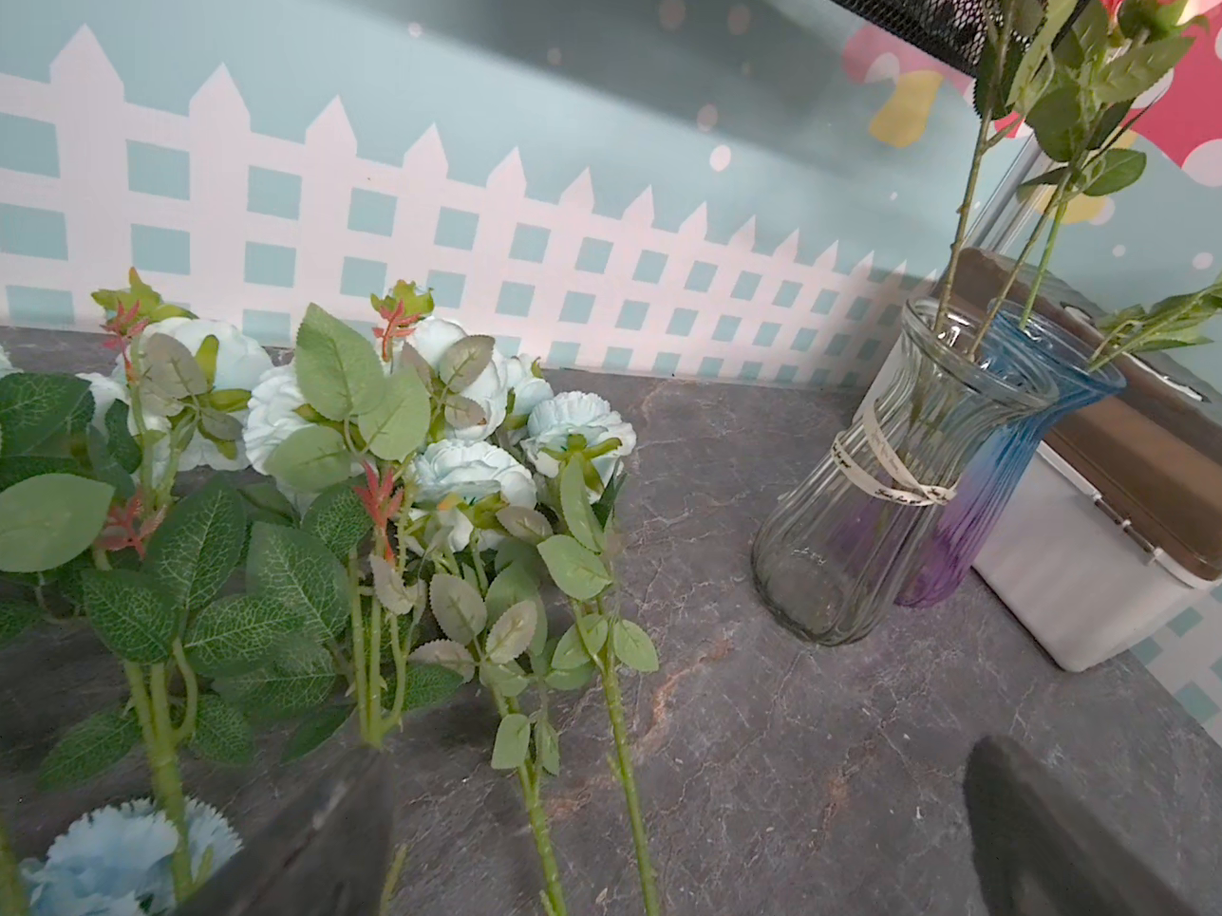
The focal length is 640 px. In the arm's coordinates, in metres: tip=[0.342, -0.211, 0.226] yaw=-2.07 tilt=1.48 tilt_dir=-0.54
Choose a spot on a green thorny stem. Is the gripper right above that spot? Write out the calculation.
Green thorny stem: at (602, 657)
Where the gripper would land: below the picture
Error right in the picture ~ 0.031 m
Error up in the picture ~ 0.160 m
Picture right, in the arm's axes = (cos(yaw), sin(yaw)) = (cos(-2.07), sin(-2.07)) = (-0.479, -0.878)
Picture up, in the arm's axes = (-sin(yaw), cos(yaw)) = (0.878, -0.479)
Move = error right * picture right + error up * picture up = 0.031 * (-0.479, -0.878) + 0.160 * (0.878, -0.479) = (0.126, -0.104) m
Target = tip + move = (0.342, -0.211) + (0.126, -0.104) = (0.468, -0.315) m
Length of the move = sqrt(0.126**2 + (-0.104)**2) = 0.163 m
Lined up (within 0.02 m)? 0.163 >= 0.02, so no
